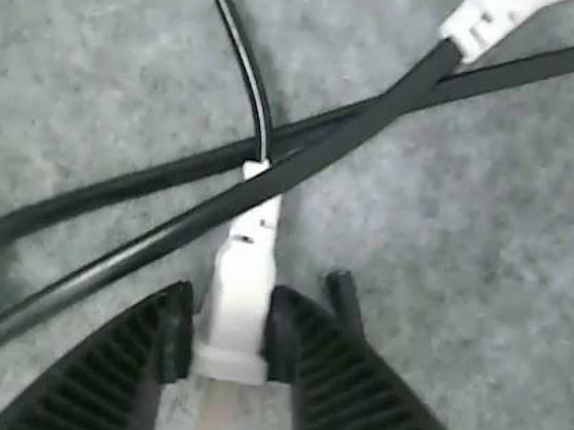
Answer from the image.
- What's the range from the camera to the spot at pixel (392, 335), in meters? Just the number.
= 0.140
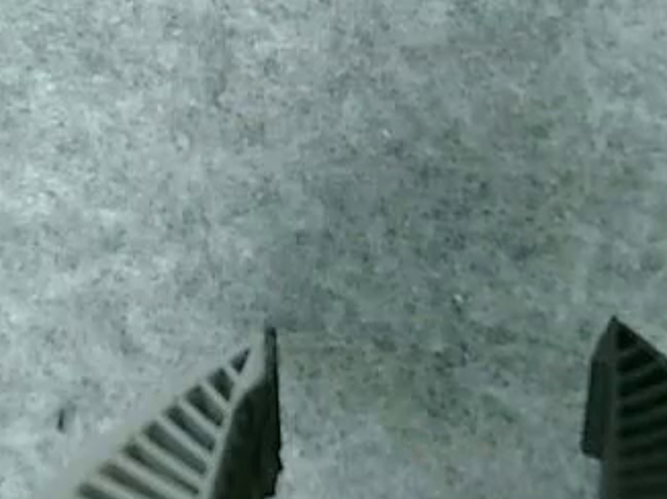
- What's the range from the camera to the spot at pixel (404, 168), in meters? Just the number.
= 0.160
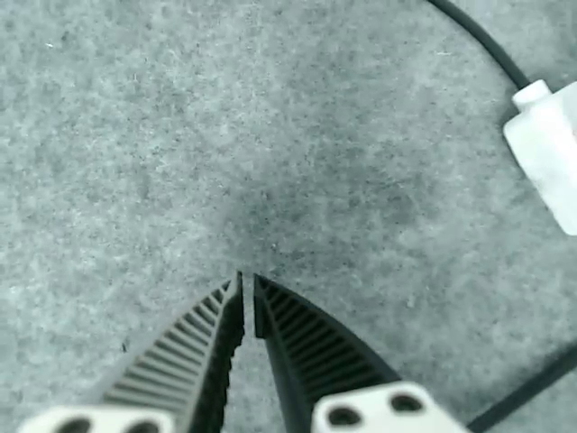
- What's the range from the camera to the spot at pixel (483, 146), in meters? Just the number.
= 0.162
